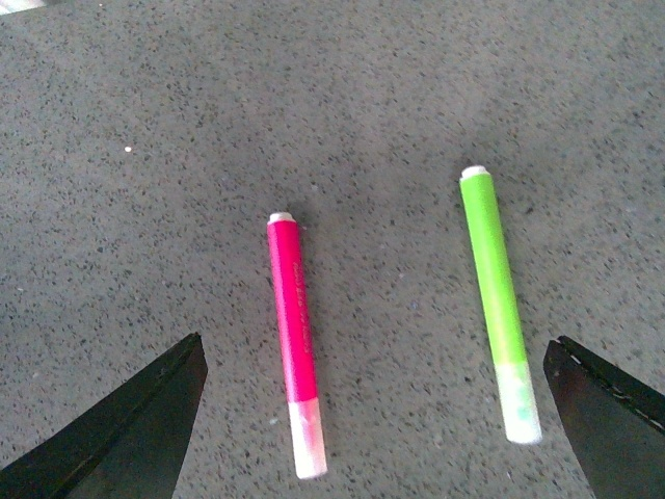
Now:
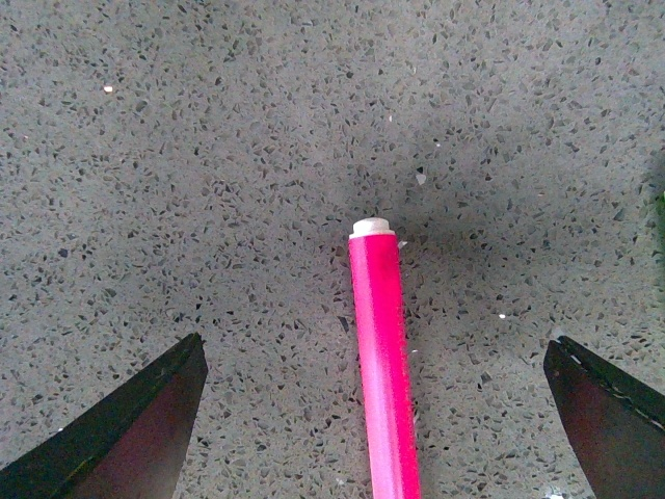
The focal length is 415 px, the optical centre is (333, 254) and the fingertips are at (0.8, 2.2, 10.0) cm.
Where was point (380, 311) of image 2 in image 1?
[287, 289]
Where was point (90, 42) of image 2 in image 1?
[118, 122]
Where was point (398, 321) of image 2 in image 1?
[299, 302]
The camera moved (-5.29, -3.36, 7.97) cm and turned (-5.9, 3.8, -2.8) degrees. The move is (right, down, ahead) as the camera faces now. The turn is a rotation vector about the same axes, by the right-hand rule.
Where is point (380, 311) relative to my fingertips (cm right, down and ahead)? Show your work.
In image 1: (287, 289)
Lens distortion: small
With the camera's turn undone = (287, 289) rotated by (5.9, -3.8, 2.8) degrees = (258, 243)
Parallax in x = 258 − 380 = -122 px
Pixels from centre = 258 − 333 = -75 px
Depth = (focal length × move right − pixels from centre × move ahead) / parallax = (415 × (-5.29) − (-75) × 7.97) / (-122) = (-2195.35 − (-597.75)) / (-122) = -1597.6 / (-122) = 13.1 cm
Right of the camera = (x − centre x) × depth / focal length = (380 − 333) × 13.1 / 415 = 1.5 cm
Down from the camera = (y − centre y) × depth / focal length = (311 − 254) × 13.1 / 415 = 1.8 cm
Offset = (right, down, depth) − fingertips = (1.5, 1.8, 13.1) − (0.8, 2.2, 10.0) = (0.7, -0.4, 3.1) cm
Is that point where the fingertips would close? no
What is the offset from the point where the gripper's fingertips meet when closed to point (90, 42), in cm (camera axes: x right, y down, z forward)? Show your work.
In image 1: (118, 122)
Lens distortion: small
With the camera's turn undone = (118, 122) rotated by (5.9, -3.8, 2.8) degrees = (80, 55)
Parallax in y = 55 − 42 = 13 px
Pixels from centre = 55 − 254 = -199 px
Depth = (focal length × move down − pixels from centre × move ahead) / parallax = (415 × (-3.36) − (-199) × 7.97) / 13 = (-1394.4 − (-1586.03)) / 13 = 191.63 / 13 = 14.7 cm
Right of the camera = (x − centre x) × depth / focal length = (90 − 333) × 14.7 / 415 = -8.6 cm
Down from the camera = (y − centre y) × depth / focal length = (42 − 254) × 14.7 / 415 = -7.5 cm
Offset = (right, down, depth) − fingertips = (-8.6, -7.5, 14.7) − (0.8, 2.2, 10.0) = (-9.4, -9.7, 4.7) cm
Is that point where the fingertips would close? no
